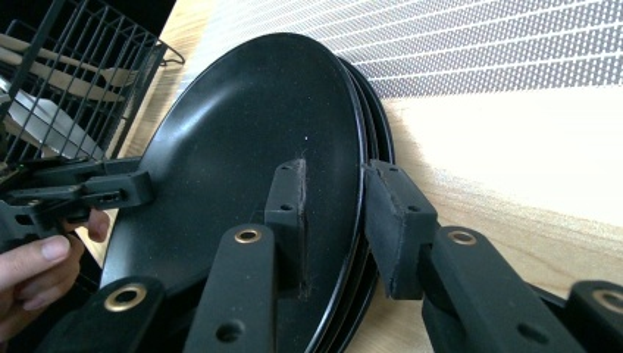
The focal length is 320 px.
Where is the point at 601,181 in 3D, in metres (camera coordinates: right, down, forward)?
(0.096, 0.002, 0.105)

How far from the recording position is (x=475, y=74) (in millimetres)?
146

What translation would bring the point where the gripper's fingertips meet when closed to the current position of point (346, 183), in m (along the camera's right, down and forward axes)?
(0.004, -0.004, 0.006)

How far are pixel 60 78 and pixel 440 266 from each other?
412mm

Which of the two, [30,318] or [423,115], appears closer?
[423,115]

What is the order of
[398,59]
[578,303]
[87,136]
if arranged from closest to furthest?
1. [578,303]
2. [398,59]
3. [87,136]

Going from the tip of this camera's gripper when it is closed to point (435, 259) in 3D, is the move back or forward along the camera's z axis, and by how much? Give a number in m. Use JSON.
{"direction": "back", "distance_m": 0.043}

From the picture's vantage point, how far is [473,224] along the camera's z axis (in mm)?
126

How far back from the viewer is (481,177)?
0.130 m

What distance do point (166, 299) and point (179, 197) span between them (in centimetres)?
18.9

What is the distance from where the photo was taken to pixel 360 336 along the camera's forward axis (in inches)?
5.47

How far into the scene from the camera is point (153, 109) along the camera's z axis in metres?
0.416

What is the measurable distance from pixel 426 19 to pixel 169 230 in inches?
8.40

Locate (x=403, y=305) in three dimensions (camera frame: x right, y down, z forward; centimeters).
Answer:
(3.8, 5.4, 13.2)

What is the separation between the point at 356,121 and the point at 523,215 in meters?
0.071

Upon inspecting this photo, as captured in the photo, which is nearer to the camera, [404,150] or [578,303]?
[578,303]

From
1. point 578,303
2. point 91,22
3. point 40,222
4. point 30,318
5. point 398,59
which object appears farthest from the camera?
point 91,22

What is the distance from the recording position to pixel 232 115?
8.91 inches

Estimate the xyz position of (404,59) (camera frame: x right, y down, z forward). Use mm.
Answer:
(52, -64, 175)

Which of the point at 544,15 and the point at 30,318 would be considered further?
the point at 30,318

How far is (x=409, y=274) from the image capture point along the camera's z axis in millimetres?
76

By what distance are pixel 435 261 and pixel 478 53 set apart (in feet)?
0.398

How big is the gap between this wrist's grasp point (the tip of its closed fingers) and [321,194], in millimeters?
35

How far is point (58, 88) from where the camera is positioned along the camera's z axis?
32.8 centimetres

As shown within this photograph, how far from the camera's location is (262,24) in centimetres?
30.0

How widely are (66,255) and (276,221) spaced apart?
223 millimetres

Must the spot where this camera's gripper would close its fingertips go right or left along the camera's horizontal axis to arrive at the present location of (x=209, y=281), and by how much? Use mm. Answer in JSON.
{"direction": "left", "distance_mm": 27}
